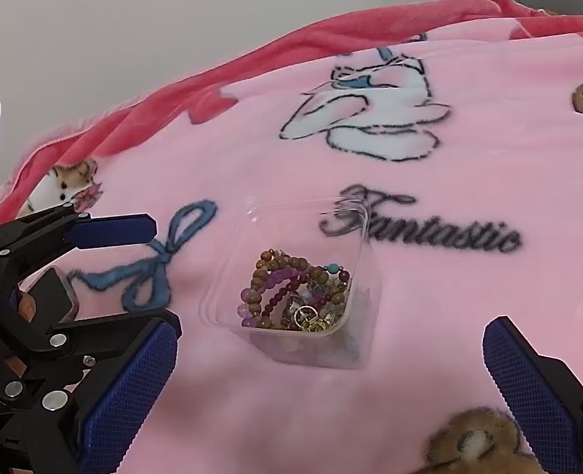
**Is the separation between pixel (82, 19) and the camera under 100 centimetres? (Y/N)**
Y

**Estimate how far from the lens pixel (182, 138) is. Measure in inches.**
Pixel (182, 138) sits about 20 inches away.

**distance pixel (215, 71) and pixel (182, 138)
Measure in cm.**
19 centimetres

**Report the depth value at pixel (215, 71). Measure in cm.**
63 centimetres from the camera.

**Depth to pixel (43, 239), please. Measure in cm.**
The depth is 18 centimetres.

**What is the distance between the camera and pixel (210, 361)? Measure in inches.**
The camera is 10 inches from pixel (210, 361).

